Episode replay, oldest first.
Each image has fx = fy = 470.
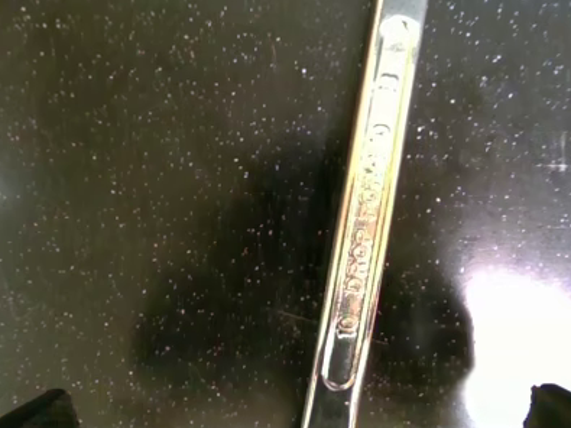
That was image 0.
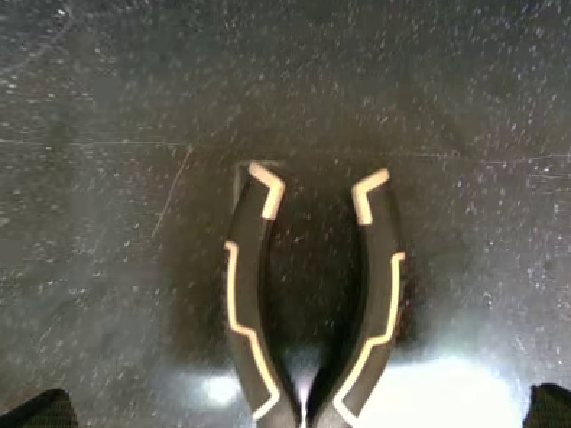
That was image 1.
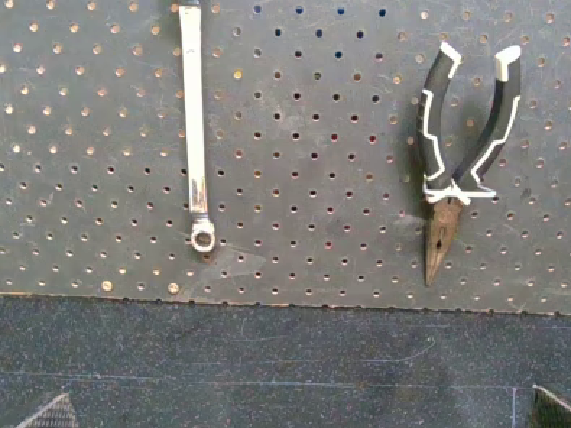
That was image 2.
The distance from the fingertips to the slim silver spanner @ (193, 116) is 10.0 inches.
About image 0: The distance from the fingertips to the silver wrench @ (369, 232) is 1.8 inches.
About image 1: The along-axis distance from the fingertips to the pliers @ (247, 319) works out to 1.9 inches.
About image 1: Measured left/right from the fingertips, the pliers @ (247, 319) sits 0.7 inches to the left.
